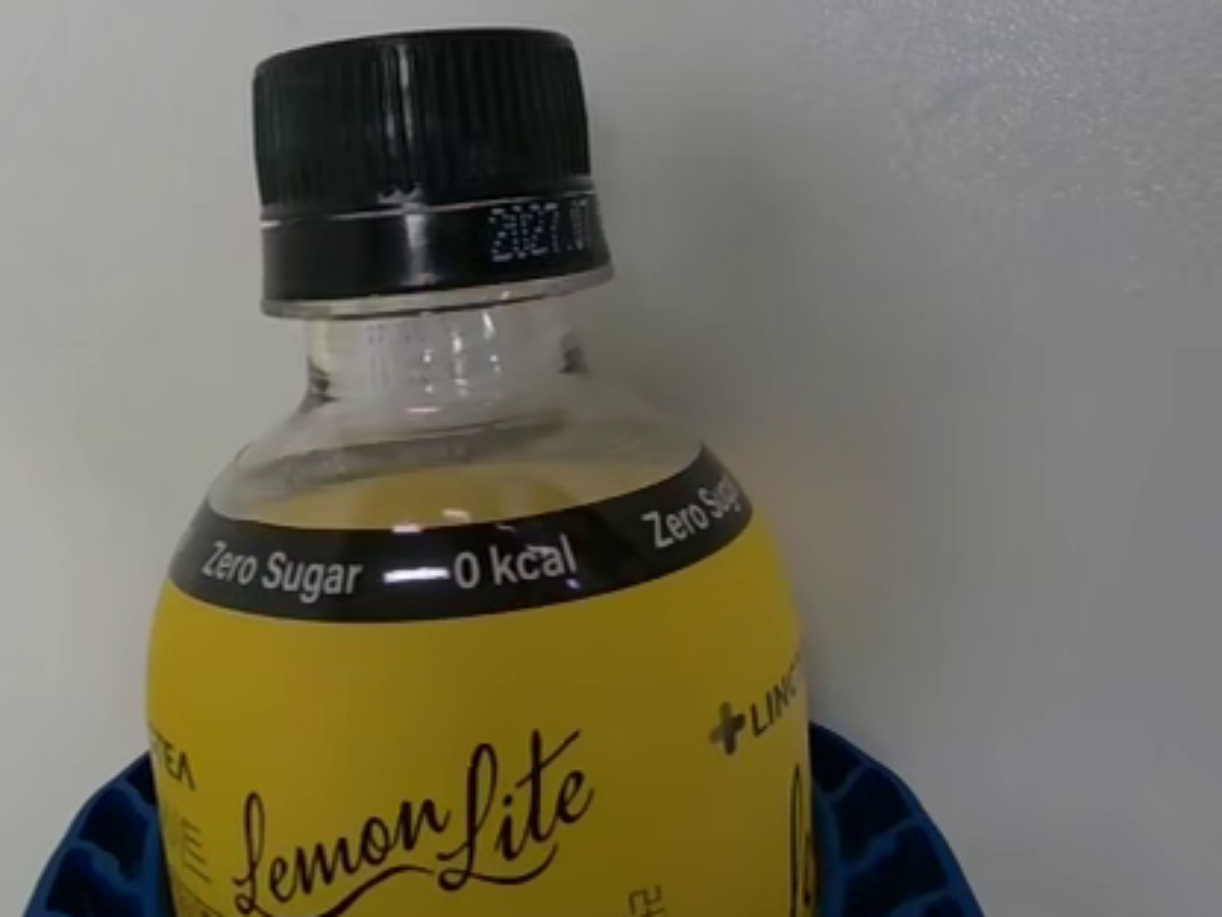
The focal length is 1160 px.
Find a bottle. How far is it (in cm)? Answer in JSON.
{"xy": [486, 812], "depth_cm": 8.7}
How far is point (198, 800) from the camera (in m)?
0.097
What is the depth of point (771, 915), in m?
0.099
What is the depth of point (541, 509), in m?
0.092
